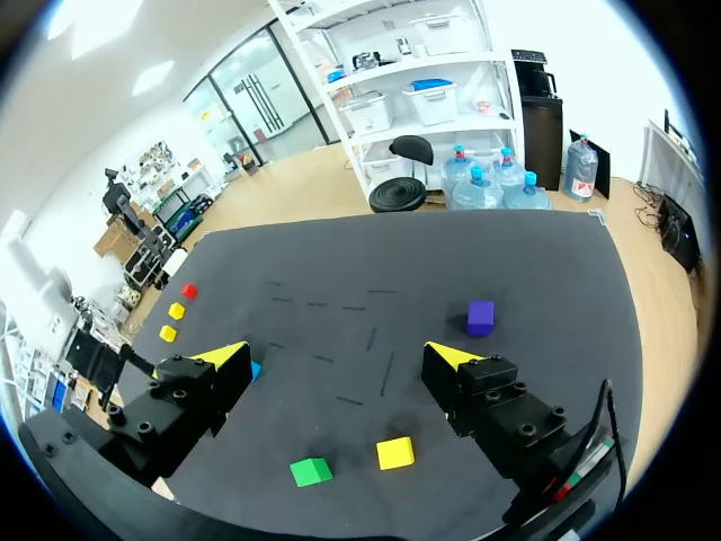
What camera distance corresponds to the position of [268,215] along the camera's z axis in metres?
2.438

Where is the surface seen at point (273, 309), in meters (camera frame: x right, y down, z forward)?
(-0.127, 0.083, 0.404)

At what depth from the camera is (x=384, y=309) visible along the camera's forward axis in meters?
0.320

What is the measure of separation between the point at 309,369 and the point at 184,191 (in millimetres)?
4619

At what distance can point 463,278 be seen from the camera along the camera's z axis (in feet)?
0.988

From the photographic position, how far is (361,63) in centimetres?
105.7

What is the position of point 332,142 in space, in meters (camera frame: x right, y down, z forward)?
(-0.186, -1.818, 3.294)

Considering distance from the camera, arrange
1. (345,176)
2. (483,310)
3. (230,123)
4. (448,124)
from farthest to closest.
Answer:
(230,123) → (345,176) → (448,124) → (483,310)

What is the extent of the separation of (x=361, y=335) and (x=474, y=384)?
0.253 metres

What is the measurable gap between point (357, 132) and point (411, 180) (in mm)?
501

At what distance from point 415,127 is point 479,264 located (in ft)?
3.909

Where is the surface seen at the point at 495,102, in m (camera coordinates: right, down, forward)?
(1.016, -1.088, 1.097)

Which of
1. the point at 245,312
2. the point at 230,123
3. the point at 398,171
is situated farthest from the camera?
the point at 230,123

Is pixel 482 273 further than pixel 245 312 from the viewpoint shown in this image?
No

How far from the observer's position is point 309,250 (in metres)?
0.476

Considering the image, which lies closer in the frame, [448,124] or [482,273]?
[482,273]

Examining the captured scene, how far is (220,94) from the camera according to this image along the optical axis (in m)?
2.864

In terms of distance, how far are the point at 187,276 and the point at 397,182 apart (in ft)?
3.639

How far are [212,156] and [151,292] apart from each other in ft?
9.210

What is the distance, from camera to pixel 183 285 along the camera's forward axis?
618 millimetres

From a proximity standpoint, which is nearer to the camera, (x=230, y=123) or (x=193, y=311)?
(x=193, y=311)

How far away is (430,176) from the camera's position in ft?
4.403

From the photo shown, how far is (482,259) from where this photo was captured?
0.306 meters
